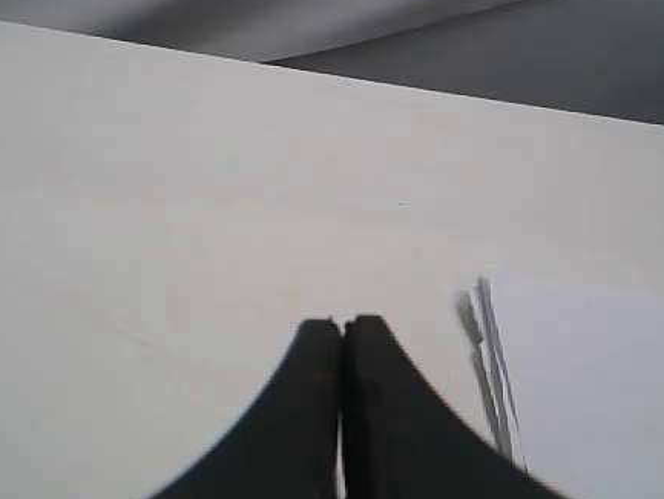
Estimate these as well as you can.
Of the two, the paper @ x=660, y=436 and pixel x=289, y=89, which is closest to the camera? -> It's the paper @ x=660, y=436.
Could you estimate how far pixel x=281, y=395 is from the camera? -> Depth: 3.6 inches.
I'm wondering how far pixel x=289, y=89 is from pixel x=131, y=344. -> They're about 13.0 inches apart.
Which one is closer up, pixel x=97, y=489 or pixel x=51, y=272? -> Looks like pixel x=97, y=489.
